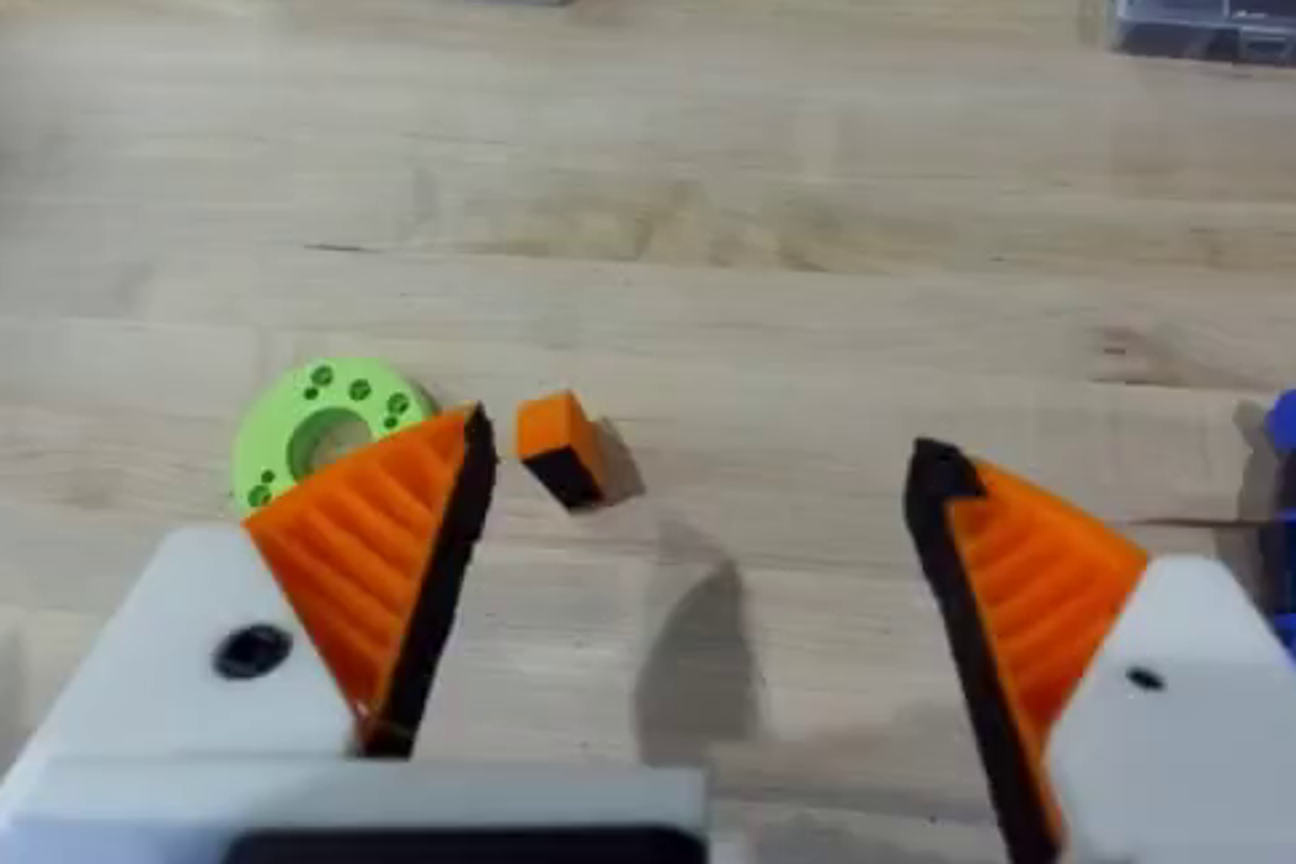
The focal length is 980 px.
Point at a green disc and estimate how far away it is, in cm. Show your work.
Location: (342, 396)
Opposite edges: (232, 462), (397, 375)
Apparent size = √((397 − 232)² + (462 − 375)²) = 187 px
Physical size ≈ 8.0 cm
Distance = focal length × physical size / apparent size = 980 × 8.0 / 187 = 41.9 cm
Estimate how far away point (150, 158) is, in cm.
50.1
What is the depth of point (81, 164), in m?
0.504
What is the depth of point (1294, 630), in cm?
34.6
